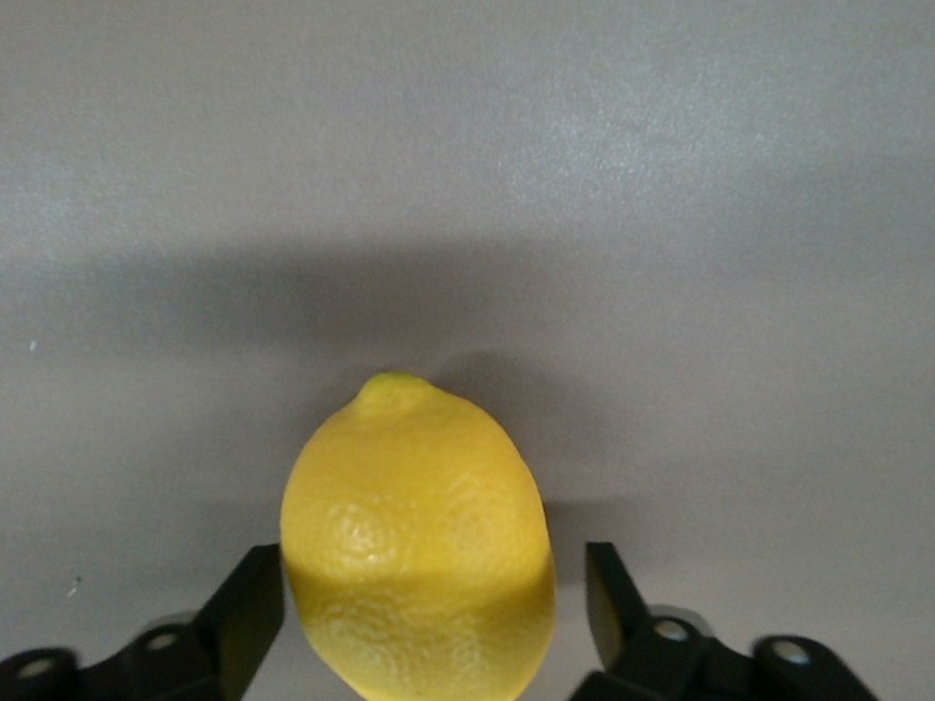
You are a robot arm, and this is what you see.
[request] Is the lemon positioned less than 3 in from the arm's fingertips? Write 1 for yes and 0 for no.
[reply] 1
